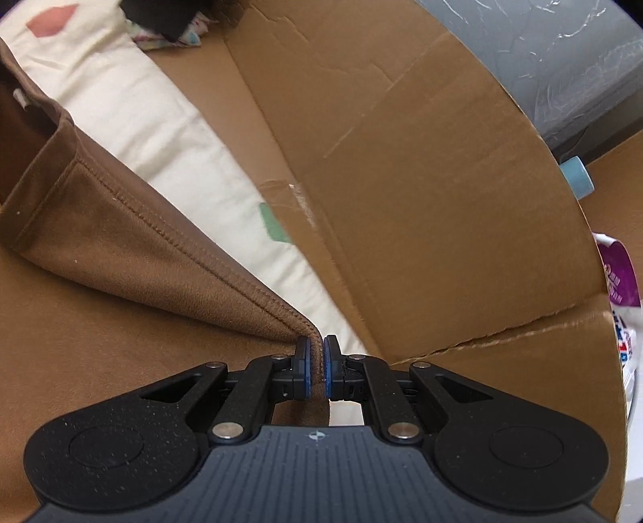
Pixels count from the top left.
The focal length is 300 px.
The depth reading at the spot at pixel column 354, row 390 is 3.7in.
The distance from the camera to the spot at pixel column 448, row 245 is 9.0in.
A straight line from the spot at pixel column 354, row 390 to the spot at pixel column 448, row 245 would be 6.9in long.
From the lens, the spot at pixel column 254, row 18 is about 11.7in away.
